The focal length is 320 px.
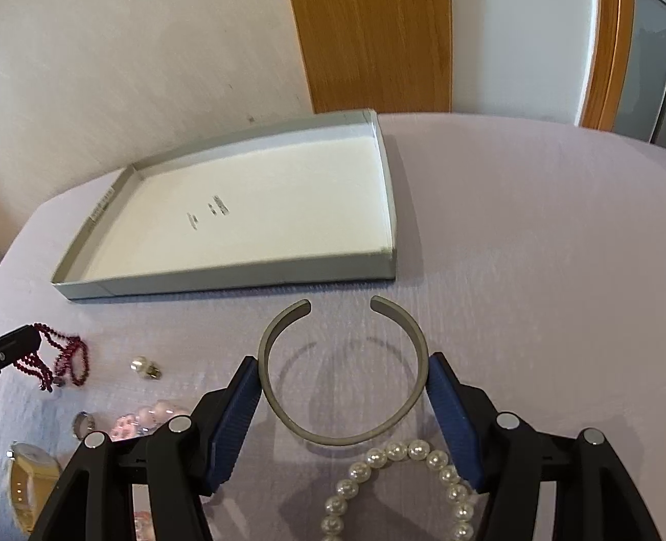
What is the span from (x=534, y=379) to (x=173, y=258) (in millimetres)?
255

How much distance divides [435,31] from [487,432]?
13.74 inches

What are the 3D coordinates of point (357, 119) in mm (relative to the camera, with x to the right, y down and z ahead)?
(23, -148, 284)

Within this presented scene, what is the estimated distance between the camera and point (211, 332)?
177 mm

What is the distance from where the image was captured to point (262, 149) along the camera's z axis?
12.15 inches

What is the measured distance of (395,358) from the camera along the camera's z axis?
5.92 inches

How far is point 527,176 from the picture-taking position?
0.226 meters

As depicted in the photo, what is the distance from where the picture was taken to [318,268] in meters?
0.171

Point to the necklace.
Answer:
[63,359]

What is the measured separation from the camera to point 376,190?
23.3cm

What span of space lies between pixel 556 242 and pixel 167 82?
45.2 cm

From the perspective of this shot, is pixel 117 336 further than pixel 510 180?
No

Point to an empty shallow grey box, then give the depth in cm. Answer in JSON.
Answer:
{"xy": [222, 285], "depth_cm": 18.8}

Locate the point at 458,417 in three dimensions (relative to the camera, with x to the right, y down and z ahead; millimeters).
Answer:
(35, 41, 76)

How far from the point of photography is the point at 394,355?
151 millimetres

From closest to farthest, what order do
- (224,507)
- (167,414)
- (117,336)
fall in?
(224,507) < (167,414) < (117,336)

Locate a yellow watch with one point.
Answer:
(28, 479)

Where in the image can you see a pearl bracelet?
(396, 515)

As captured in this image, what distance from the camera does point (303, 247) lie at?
0.677 feet

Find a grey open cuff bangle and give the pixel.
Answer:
(340, 372)

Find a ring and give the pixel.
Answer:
(84, 423)

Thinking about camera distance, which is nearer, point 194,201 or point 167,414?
point 167,414

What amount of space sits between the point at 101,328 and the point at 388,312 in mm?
214
